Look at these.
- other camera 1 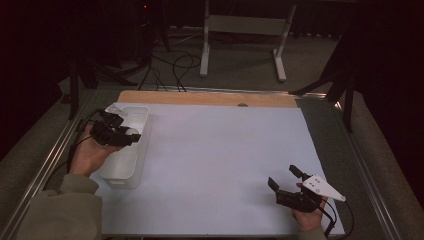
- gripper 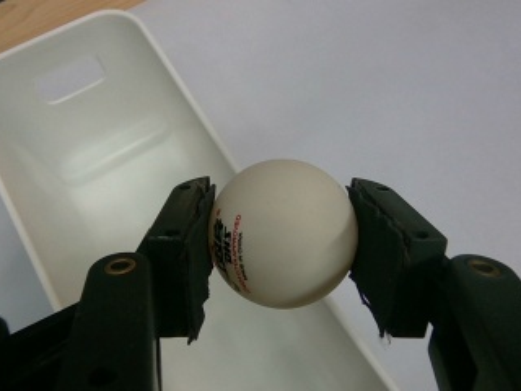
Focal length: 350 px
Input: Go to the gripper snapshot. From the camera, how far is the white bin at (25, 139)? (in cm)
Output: Approx. 20.9 centimetres.
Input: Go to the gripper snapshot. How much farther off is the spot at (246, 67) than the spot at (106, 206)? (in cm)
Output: Approx. 4.4 centimetres.
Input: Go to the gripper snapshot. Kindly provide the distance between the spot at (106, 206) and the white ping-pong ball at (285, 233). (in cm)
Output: Approx. 21.2 centimetres.
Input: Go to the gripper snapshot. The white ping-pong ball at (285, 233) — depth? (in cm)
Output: Approx. 6.8 centimetres.
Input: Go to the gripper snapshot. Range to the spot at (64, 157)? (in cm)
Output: Approx. 24.5 centimetres.
